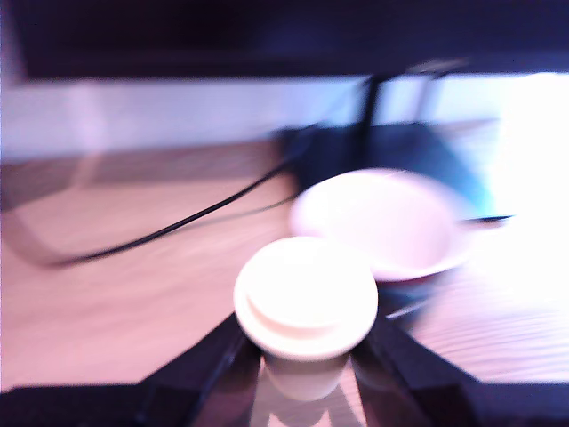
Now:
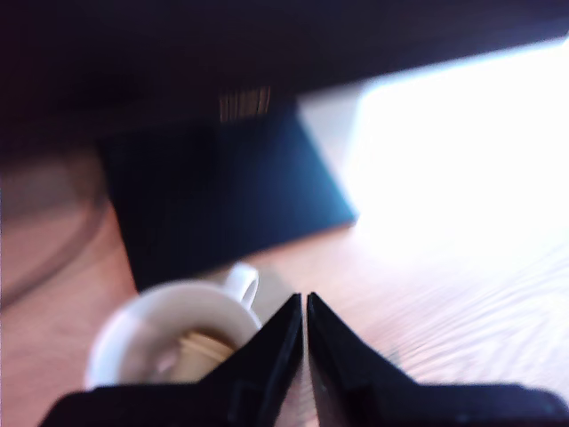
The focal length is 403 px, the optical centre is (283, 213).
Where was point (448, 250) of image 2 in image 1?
[552, 247]
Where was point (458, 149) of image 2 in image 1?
[549, 176]
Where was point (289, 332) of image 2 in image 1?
on the gripper
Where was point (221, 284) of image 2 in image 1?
hidden
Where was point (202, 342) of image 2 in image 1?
hidden
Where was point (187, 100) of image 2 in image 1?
[310, 58]
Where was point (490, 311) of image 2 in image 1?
out of view
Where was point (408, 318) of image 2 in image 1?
[516, 296]
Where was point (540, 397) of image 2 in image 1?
on the gripper
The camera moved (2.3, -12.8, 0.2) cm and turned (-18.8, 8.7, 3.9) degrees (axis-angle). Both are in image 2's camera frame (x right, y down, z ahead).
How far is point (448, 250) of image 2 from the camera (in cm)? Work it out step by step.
Match in image 1: (552, 247)
Lens distortion: small
Without the rotation = (552, 247) rotated by (18.8, -8.7, -3.9) degrees = (475, 100)
Parallax in y = 100 - 250 = -150 px
Pixels from centre = 100 - 213 = -113 px
Depth = (focal length × move down - pixels from centre × move ahead) / parallax = (403 × (-12.8) - (-113) × 0.2) / (-150) = (-5158.4 - (-22.6)) / (-150) = -5135.8 / (-150) = 34.2 cm
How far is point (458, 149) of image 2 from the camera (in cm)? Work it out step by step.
Match in image 1: (549, 176)
Lens distortion: small
Without the rotation = (549, 176) rotated by (18.8, -8.7, -3.9) degrees = (480, 26)
Parallax in y = 26 - 149 = -123 px
Pixels from centre = 26 - 213 = -187 px
Depth = (focal length × move down - pixels from centre × move ahead) / parallax = (403 × (-12.8) - (-187) × 0.2) / (-123) = (-5158.4 - (-37.4)) / (-123) = -5121 / (-123) = 41.6 cm
